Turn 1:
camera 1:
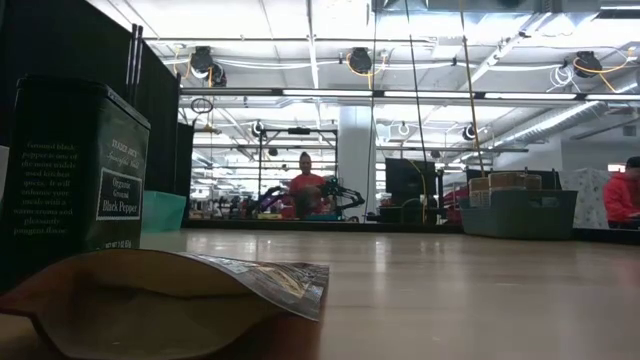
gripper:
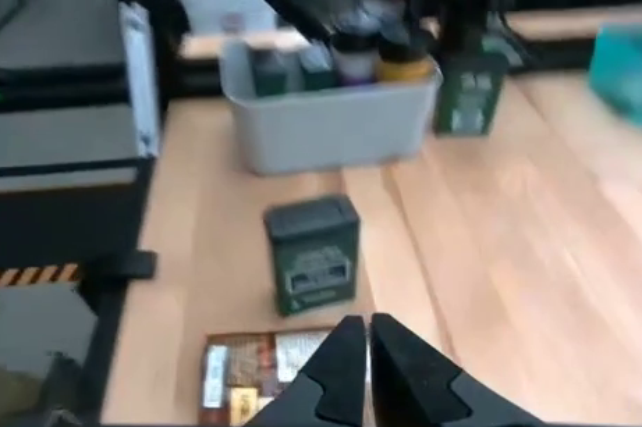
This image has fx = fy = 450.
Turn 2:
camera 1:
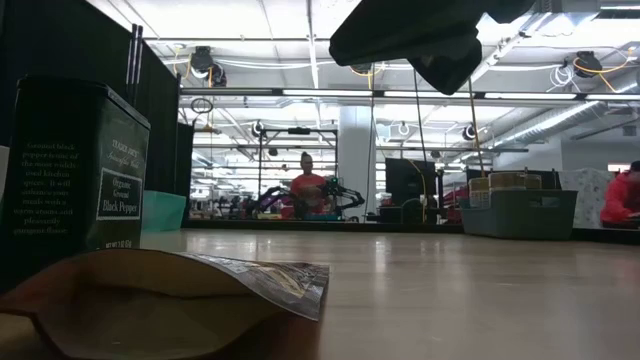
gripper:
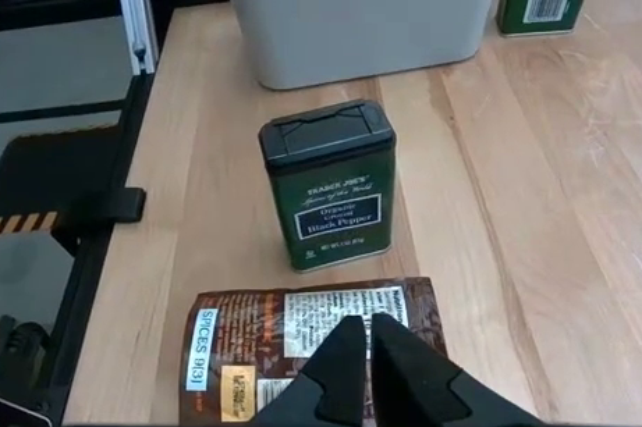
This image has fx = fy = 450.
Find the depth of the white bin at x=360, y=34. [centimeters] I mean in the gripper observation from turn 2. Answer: The estimated depth of the white bin at x=360, y=34 from the camera is 31.2 centimetres.
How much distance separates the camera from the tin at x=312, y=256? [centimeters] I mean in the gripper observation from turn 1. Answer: The tin at x=312, y=256 appears at a camera distance of 28.7 centimetres.
